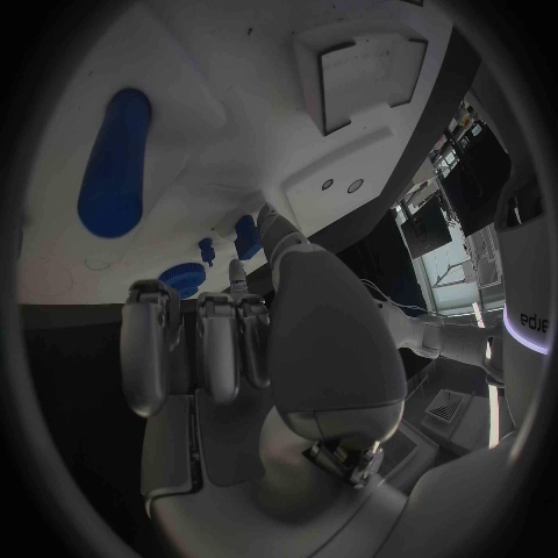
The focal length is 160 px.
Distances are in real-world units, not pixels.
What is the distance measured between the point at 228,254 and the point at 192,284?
0.055 meters

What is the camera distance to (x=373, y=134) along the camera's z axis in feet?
0.327

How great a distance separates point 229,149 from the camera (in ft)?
0.250

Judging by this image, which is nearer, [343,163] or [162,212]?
[162,212]

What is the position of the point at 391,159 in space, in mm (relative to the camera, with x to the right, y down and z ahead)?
(141, -116, 138)

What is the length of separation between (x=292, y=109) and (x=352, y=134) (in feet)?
0.205

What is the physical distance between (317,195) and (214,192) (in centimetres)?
10.5

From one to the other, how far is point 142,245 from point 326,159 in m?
0.165

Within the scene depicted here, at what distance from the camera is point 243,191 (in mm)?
113

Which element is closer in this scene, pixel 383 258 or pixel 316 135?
pixel 316 135

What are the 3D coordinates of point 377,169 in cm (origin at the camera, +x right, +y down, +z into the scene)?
(12.2, -10.5, 14.6)

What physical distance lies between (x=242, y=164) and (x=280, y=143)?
1.09 inches

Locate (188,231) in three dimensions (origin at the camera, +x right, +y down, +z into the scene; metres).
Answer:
(-0.075, -0.032, 0.120)

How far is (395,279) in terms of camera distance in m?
1.118

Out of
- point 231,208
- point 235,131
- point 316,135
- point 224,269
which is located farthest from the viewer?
point 224,269

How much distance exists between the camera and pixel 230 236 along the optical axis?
0.482 feet

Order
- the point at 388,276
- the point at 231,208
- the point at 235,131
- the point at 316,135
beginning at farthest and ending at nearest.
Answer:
the point at 388,276 → the point at 231,208 → the point at 316,135 → the point at 235,131

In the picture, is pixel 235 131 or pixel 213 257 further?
pixel 213 257

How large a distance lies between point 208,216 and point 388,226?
1533mm

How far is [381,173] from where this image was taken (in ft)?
0.530

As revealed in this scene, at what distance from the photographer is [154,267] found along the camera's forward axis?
0.132 meters

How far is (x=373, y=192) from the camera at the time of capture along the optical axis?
0.685ft

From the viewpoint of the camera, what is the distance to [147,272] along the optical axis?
13.0 cm
